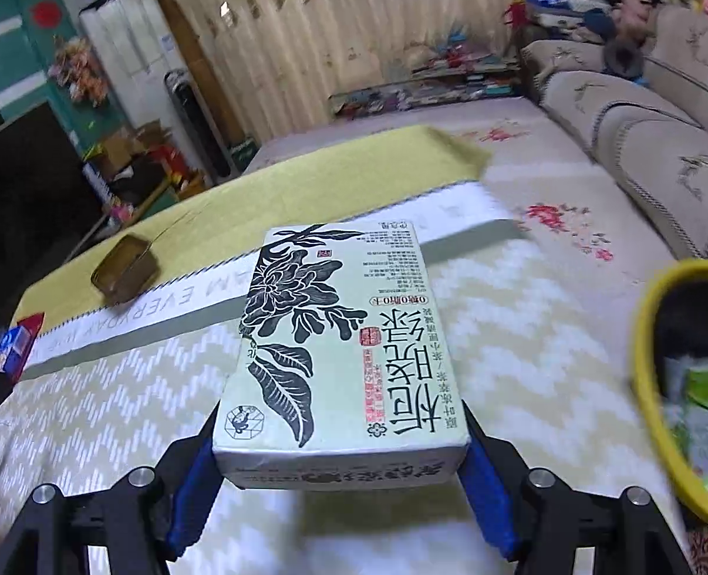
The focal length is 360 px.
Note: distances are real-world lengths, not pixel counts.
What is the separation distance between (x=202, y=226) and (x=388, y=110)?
7.113 ft

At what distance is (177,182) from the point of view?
6.764ft

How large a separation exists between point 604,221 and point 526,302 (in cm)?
106.7

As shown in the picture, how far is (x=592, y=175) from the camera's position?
3.758 ft

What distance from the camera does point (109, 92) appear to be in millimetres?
1811

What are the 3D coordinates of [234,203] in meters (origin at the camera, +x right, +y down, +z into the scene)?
(-0.121, -0.087, 0.350)

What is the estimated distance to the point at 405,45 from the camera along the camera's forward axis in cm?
221.9

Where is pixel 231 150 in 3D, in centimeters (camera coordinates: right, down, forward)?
(-89.0, -102.3, 242.0)

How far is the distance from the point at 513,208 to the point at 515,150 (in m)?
0.486

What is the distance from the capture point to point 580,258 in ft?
2.874

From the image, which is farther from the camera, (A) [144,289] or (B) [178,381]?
(A) [144,289]

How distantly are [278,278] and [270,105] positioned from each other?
9.305 ft

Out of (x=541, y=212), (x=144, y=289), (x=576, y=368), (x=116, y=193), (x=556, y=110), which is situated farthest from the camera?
(x=116, y=193)

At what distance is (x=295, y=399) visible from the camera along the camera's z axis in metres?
0.100

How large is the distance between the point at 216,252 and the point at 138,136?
6.992ft

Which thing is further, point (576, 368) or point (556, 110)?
point (556, 110)

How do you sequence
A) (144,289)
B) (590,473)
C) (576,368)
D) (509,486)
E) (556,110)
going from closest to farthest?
(509,486) → (590,473) → (576,368) → (144,289) → (556,110)

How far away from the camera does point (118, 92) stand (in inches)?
71.81

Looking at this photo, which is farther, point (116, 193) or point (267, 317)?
point (116, 193)

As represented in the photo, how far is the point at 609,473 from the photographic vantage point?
4.48 inches

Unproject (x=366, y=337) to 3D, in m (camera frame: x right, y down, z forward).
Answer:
(0.004, 0.016, 0.117)

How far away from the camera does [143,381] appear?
22.9 cm

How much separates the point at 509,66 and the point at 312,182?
2347mm
